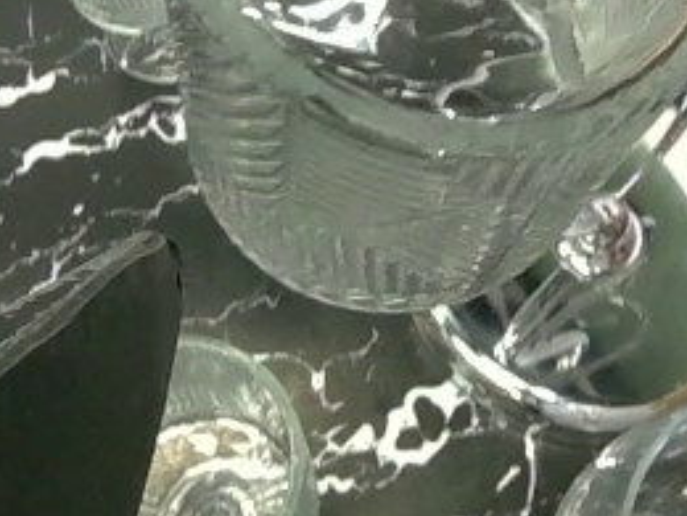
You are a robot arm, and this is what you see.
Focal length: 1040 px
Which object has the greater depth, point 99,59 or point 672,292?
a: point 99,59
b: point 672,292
a
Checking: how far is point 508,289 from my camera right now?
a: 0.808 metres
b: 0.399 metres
b
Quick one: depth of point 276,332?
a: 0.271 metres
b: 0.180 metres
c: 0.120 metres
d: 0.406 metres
d
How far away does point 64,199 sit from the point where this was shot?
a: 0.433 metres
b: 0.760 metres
a
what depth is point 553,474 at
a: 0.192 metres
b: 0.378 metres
b
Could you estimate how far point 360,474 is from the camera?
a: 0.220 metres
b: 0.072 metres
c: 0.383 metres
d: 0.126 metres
c
